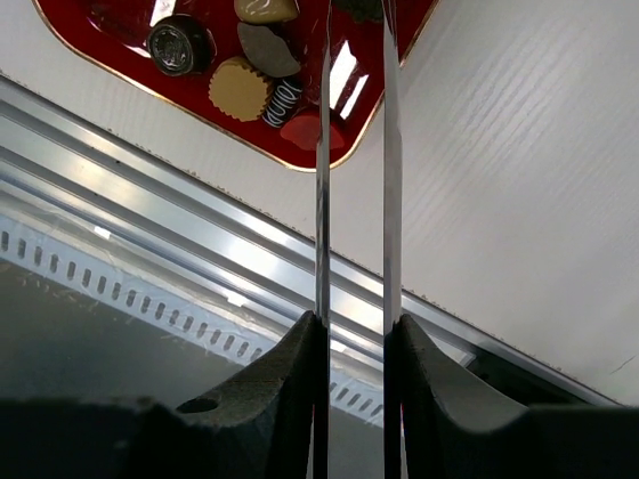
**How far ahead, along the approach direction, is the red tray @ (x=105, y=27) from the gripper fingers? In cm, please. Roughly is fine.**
15 centimetres

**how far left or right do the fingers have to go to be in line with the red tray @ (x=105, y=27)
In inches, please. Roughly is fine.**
left 5 inches

